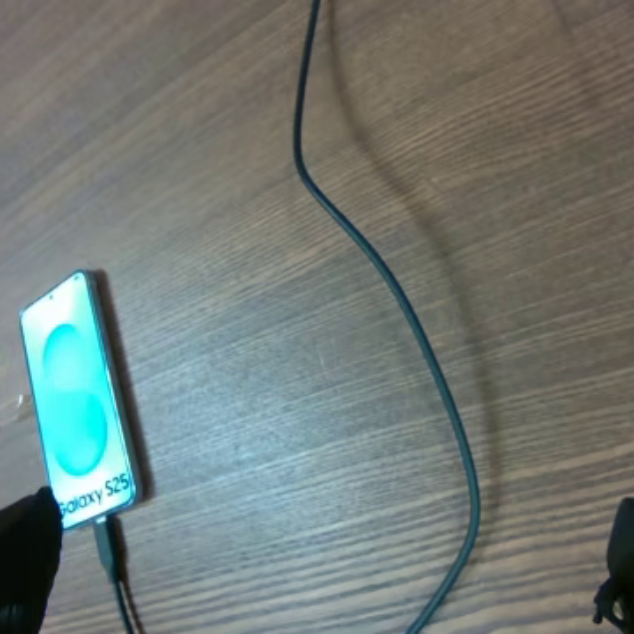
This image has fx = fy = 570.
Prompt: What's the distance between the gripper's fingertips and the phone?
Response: 0.276 metres

